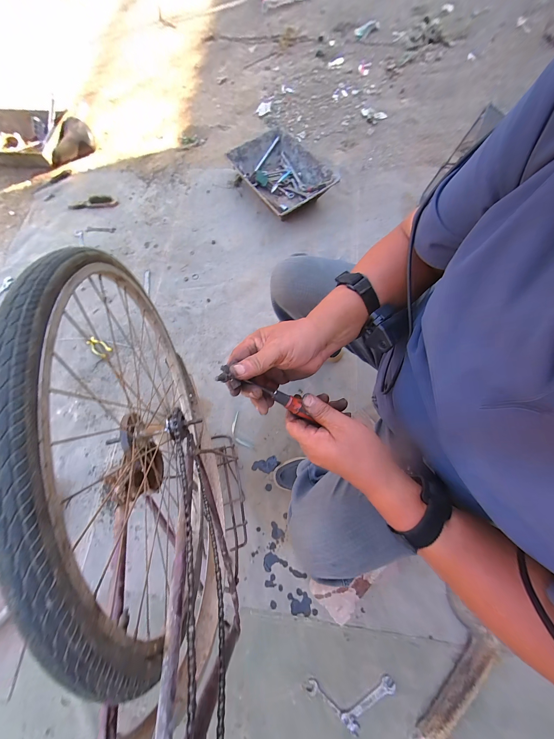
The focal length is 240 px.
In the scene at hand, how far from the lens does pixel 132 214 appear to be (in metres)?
1.195

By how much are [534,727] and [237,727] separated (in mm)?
746

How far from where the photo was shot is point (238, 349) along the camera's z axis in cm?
28.8

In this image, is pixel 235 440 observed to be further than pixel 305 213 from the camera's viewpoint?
No

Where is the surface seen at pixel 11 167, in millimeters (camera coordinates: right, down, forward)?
(-1361, -1036, 1251)

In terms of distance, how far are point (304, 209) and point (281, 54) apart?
1.029 metres

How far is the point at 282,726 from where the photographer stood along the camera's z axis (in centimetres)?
64.4

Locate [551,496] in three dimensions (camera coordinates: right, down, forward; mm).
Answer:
(178, 83, 159)

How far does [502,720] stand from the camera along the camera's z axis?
611 mm

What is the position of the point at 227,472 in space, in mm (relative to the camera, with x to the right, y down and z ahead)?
(-162, 336, 799)

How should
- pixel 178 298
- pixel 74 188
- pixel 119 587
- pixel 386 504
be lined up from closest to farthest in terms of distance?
pixel 386 504 → pixel 119 587 → pixel 178 298 → pixel 74 188

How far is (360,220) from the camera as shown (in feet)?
3.475

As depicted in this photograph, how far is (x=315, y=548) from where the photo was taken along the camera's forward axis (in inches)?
13.27

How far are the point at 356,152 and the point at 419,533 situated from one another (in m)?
1.480

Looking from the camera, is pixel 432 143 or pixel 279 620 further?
pixel 432 143

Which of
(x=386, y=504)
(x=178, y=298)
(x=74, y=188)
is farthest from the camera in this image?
(x=74, y=188)

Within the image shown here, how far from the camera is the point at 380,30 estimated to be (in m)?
1.140

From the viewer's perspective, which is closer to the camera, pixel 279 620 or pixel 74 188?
pixel 279 620

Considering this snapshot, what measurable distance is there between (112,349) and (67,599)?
972 mm

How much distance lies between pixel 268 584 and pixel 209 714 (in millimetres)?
404

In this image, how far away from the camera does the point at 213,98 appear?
53.83 inches

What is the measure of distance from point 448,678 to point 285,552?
0.494 meters

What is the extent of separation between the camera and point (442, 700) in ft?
2.037
